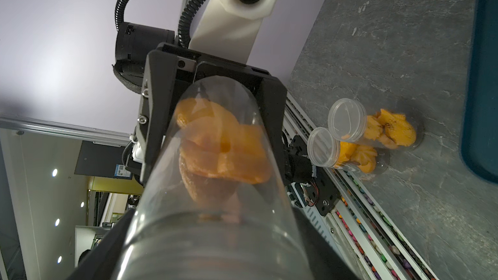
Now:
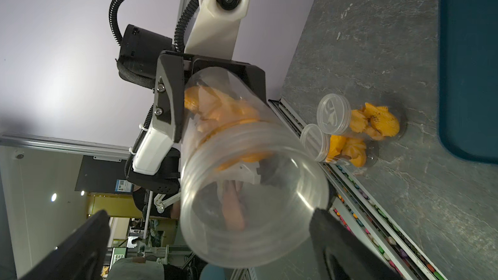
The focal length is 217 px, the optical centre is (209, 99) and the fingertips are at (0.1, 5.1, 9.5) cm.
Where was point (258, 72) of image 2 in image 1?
[278, 90]
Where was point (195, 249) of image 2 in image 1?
out of view
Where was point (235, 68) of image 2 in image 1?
[248, 80]
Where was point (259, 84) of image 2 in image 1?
[275, 108]
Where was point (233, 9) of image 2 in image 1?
[254, 3]
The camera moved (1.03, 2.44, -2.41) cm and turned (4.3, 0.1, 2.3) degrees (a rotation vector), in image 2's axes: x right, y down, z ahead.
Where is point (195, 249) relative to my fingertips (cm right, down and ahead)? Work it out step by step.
Same point in image 1: out of view, so can't triangulate
Estimated depth: about 9.6 cm
Right of the camera: about -0.7 cm
Down from the camera: about 6.2 cm
Offset = (right, down, depth) - fingertips = (-0.7, 6.2, 9.6) - (0.1, 5.1, 9.5) = (-0.8, 1.1, 0.1) cm
If I closed now, would that point be between the fingertips? maybe
